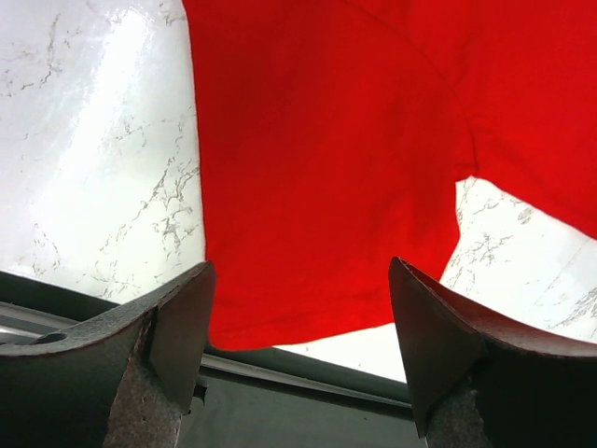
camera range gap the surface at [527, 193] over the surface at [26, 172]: 85 millimetres
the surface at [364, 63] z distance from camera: 187 millimetres
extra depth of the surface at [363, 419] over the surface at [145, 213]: 122 millimetres
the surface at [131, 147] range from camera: 179 millimetres
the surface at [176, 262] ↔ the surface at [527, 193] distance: 240 millimetres
